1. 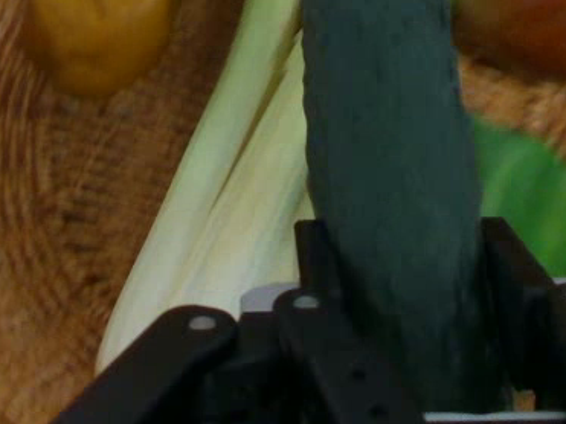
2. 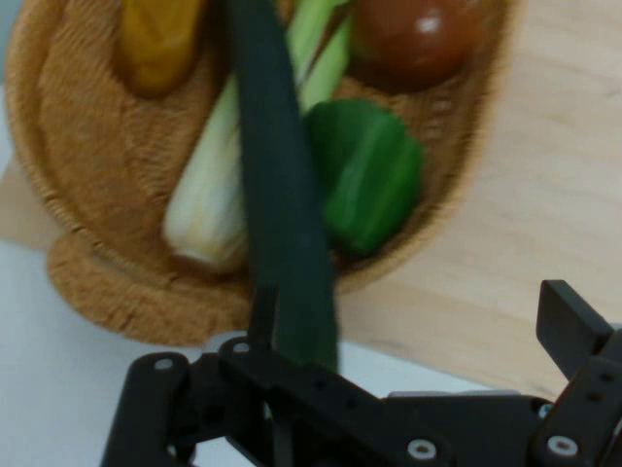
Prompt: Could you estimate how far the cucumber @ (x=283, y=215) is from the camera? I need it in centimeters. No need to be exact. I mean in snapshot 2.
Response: Approximately 28 cm.

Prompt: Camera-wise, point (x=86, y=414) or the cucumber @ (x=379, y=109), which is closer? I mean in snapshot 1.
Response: It's point (x=86, y=414).

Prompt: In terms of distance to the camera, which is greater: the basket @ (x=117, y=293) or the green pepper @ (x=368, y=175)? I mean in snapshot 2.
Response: The green pepper is deeper.

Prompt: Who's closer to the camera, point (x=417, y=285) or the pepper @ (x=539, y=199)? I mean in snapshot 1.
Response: Point (x=417, y=285) sits closer.

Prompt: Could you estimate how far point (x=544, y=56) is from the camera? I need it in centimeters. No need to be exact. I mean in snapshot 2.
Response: It's roughly 43 cm from the lens.

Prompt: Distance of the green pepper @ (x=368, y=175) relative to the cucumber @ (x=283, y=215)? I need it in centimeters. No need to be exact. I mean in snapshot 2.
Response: 6 cm or so.

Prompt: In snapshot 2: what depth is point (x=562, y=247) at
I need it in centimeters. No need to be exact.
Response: Around 38 cm.

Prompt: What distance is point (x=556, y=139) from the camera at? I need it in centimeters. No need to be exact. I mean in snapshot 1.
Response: The depth is 34 cm.

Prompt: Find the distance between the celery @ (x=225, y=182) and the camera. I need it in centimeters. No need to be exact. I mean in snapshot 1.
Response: That's 30 cm.

